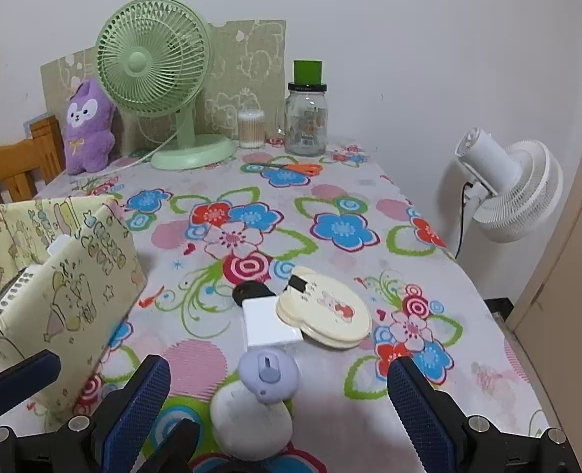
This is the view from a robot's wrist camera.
### How far is pixel [364, 222] from the green lid near [307, 72]? (Unit: millimeters) No need to be exact.
Approximately 310mm.

### From this vantage point, how far off is the purple plush toy near [86, 132]? (Unit: millimeters) No need to be exact.
Approximately 520mm.

### How big is the depth gap between the white floor fan near [510, 189] and the pale green desk fan near [161, 79]? (Unit: millimeters) No need to be exact.
Approximately 174mm.

### the camera and the white rounded case near [252, 427] more than 300mm apart?
No.

### How far do you reckon the white rounded case near [252, 427] is from the cream bear-shaped flat case near [325, 314]? (Unit: millimeters) No need to be exact.
Approximately 98mm.

### Work out how far the white square charger block near [269, 323] is from the camera's viewpoint. (Unit: millimeters) No need to be exact.
Approximately 211mm.

### Pixel [509, 351] to the white floor fan near [510, 189], how far? (Unit: millimeters) No need to be exact.
Approximately 527mm.

